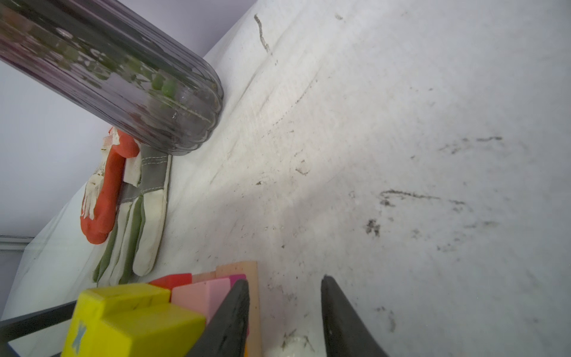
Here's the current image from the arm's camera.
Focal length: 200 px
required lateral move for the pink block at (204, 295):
Left
